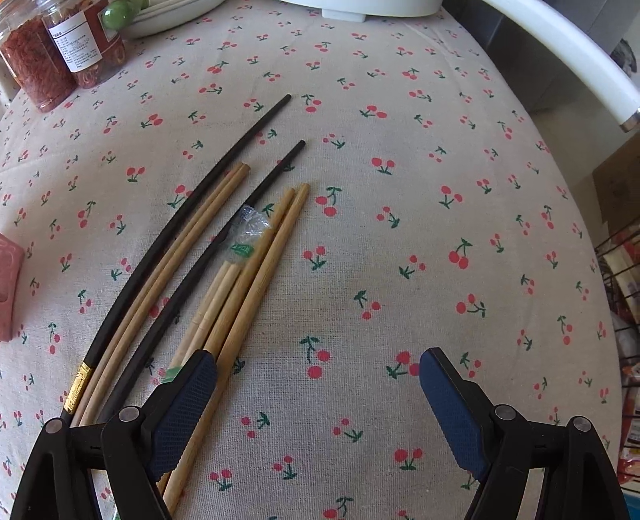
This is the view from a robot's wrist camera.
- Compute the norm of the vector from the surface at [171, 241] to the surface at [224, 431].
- 9.6 centimetres
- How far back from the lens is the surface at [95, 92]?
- 17.0 centimetres
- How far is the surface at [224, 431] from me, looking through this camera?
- 11.2 centimetres
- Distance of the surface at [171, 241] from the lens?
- 13.7 centimetres
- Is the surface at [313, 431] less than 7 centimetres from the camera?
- no
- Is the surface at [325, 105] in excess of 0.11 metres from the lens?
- yes
